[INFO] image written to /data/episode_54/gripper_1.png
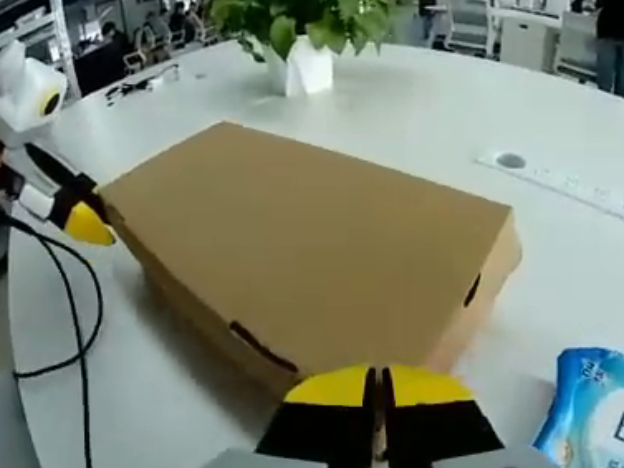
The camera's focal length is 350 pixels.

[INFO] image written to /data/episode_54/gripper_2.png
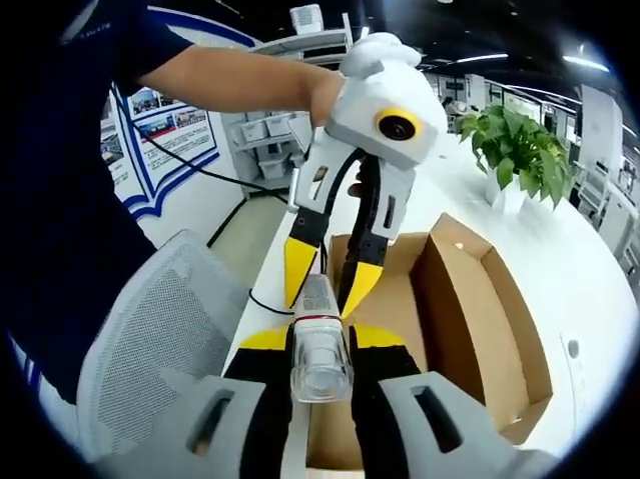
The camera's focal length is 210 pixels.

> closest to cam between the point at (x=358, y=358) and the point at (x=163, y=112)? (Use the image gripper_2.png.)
The point at (x=358, y=358)
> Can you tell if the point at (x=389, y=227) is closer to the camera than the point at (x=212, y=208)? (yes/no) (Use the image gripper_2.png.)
Yes
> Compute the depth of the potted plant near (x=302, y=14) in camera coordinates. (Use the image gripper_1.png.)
~52.9 cm
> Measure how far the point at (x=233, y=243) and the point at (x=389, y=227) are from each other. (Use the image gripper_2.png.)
~192.0 cm
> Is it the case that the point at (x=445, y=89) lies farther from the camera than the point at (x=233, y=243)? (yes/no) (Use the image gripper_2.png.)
Yes
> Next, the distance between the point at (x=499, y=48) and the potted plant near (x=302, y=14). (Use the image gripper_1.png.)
~278.3 cm
